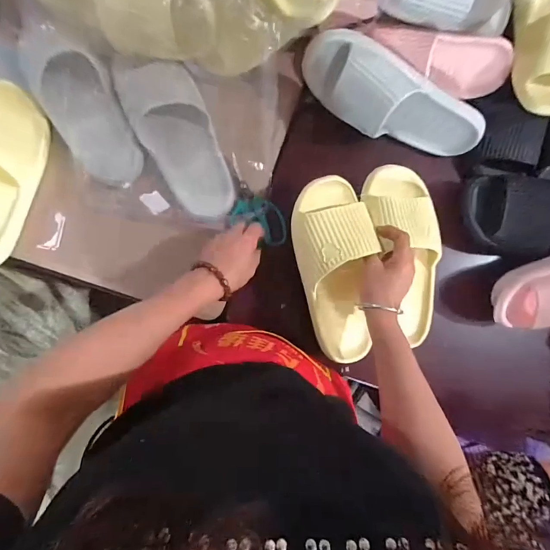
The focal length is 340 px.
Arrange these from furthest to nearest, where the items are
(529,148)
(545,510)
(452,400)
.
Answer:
(452,400) > (529,148) > (545,510)

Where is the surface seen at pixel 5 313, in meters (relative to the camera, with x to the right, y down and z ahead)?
(-0.419, 0.060, 0.532)

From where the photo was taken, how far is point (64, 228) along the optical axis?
1.620 feet

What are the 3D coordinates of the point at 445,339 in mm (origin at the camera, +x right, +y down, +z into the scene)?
(443, 167, 887)

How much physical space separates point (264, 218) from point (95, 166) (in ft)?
0.802

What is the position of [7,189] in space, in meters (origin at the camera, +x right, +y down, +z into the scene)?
(-0.358, -0.114, 0.455)

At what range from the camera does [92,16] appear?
40.2cm

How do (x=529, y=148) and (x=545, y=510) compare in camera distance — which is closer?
(x=545, y=510)

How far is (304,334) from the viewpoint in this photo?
1.739 ft

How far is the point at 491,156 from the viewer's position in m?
0.552

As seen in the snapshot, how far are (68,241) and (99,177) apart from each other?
10.6 centimetres

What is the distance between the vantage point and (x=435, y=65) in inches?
20.60

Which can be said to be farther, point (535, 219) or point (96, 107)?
point (535, 219)

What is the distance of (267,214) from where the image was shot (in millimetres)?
512

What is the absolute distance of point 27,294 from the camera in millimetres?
565

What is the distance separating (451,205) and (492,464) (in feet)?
1.308

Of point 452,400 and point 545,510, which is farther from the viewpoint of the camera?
point 452,400

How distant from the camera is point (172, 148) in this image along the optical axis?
46.7cm

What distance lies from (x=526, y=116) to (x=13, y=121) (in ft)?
2.416

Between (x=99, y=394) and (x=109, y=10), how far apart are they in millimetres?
434

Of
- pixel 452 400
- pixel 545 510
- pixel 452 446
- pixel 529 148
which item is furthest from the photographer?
pixel 452 400

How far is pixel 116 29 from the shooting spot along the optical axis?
0.415 metres

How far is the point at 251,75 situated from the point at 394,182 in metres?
0.254
